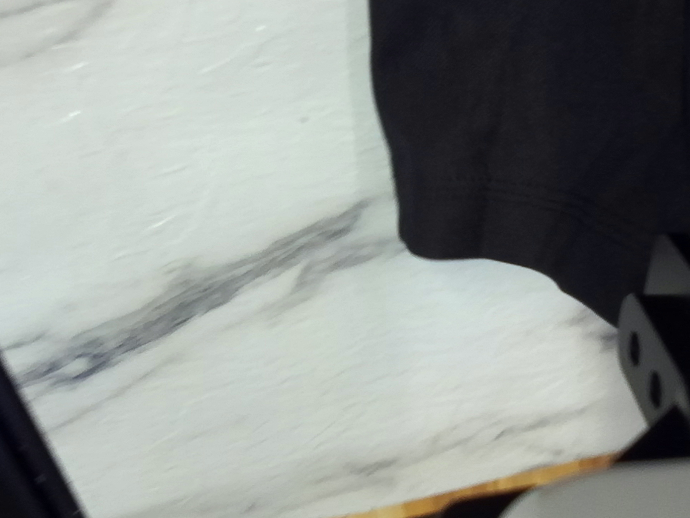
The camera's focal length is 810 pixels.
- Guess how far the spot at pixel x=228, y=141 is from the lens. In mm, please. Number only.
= 263
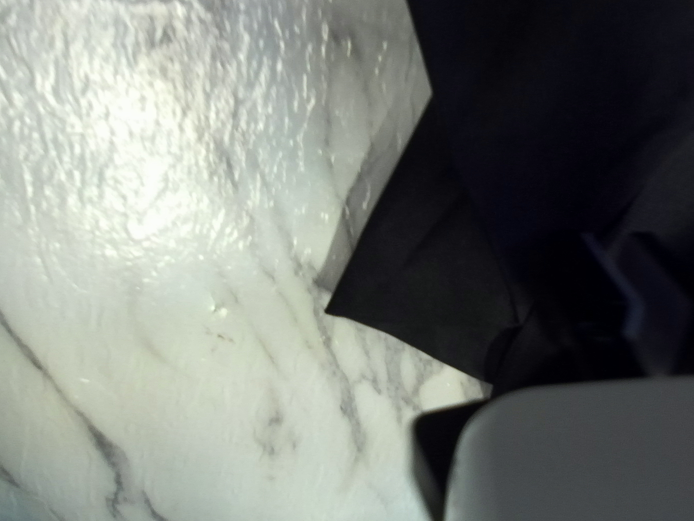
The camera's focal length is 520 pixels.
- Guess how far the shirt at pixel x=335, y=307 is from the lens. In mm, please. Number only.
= 179
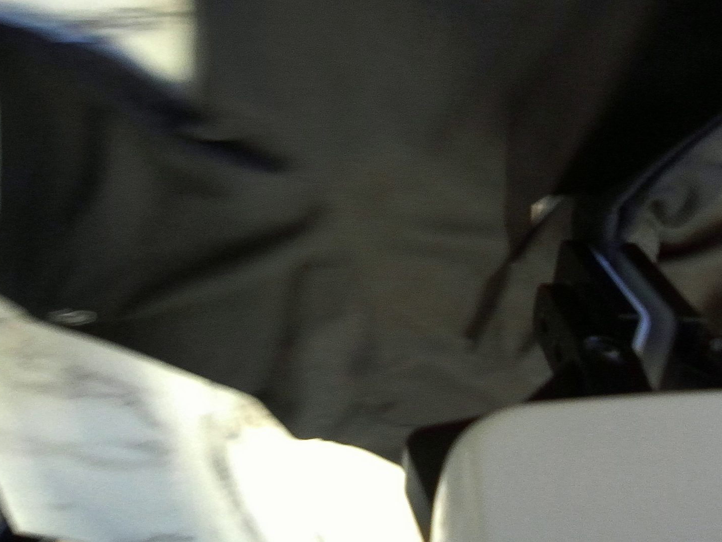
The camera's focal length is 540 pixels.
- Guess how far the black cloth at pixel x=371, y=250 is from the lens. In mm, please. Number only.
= 258
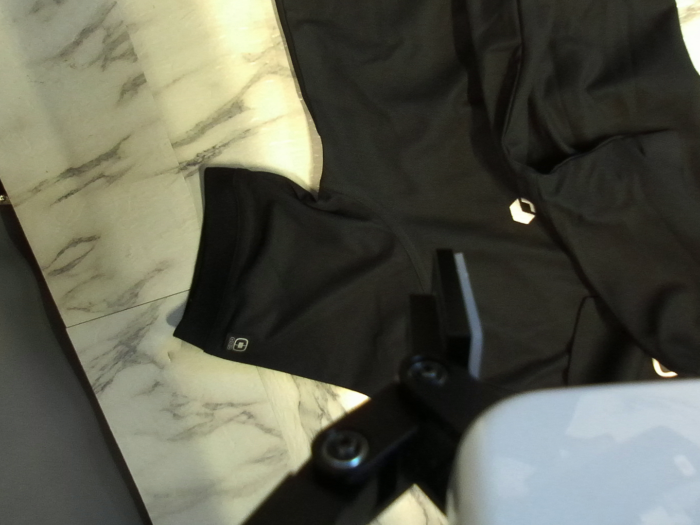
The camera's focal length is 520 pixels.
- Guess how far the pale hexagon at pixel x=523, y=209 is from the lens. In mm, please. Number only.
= 410
